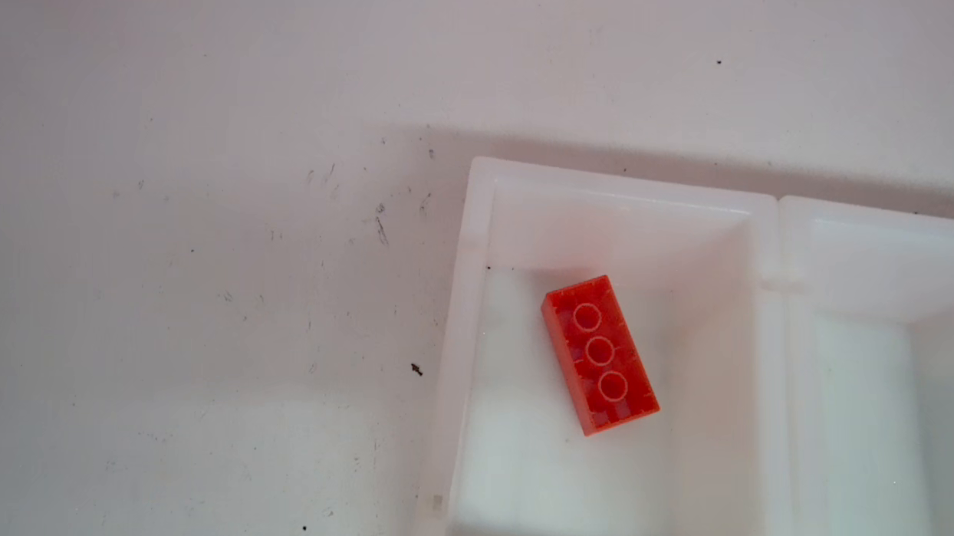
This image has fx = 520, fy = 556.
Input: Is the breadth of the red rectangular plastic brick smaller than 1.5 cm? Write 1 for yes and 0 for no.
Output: 0
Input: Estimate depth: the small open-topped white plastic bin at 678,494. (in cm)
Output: 23.8
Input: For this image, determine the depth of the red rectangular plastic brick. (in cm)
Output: 24.0
